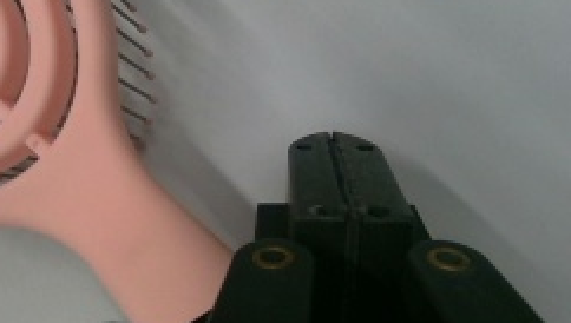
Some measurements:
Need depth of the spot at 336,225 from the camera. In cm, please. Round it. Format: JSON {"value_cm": 7}
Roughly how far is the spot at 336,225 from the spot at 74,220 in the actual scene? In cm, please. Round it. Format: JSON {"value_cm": 5}
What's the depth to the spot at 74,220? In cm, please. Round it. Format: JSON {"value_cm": 9}
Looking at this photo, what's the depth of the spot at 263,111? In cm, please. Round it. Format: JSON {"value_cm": 12}
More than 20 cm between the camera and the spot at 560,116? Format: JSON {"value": false}
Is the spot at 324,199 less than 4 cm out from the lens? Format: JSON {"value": false}
